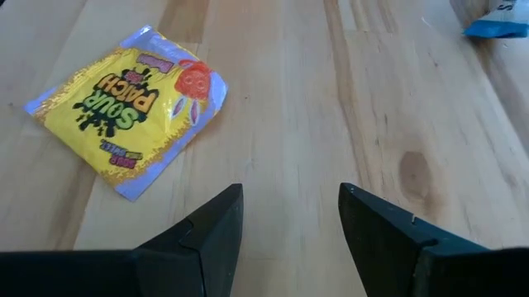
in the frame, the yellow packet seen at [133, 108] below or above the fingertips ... Above.
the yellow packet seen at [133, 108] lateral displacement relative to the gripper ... Left: 0.075 metres.
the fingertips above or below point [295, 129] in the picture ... Below.
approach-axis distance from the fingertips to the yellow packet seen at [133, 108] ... 0.028 metres.
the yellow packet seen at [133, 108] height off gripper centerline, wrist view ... Up: 0.029 metres.
